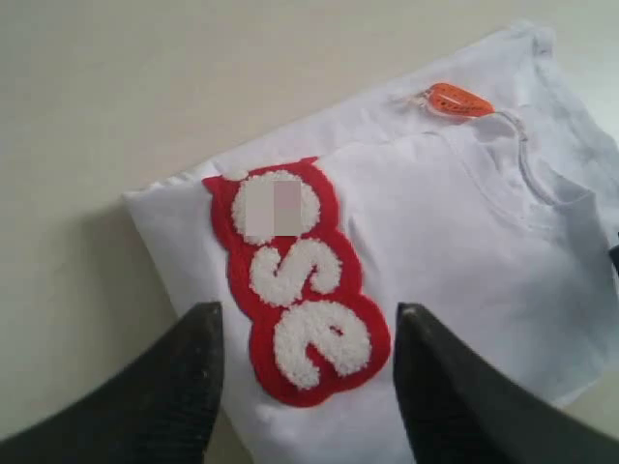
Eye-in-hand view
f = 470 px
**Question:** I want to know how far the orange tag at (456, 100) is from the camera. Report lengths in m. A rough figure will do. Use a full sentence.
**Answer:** From where the picture was taken, the orange tag at (456, 100) is about 0.36 meters away.

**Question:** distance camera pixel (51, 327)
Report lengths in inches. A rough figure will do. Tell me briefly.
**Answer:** Along the camera's viewing axis, pixel (51, 327) is 10 inches out.

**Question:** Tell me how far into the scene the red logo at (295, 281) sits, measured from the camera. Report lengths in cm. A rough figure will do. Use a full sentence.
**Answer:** The red logo at (295, 281) lies at roughly 24 centimeters from the camera.

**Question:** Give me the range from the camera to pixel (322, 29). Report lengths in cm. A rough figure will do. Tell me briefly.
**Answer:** Pixel (322, 29) is at a depth of 36 centimeters.

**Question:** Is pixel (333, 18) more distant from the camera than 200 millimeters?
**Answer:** yes

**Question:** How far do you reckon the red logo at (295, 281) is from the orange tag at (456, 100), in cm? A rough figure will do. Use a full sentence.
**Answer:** A straight line from the red logo at (295, 281) to the orange tag at (456, 100) would be 20 centimeters long.

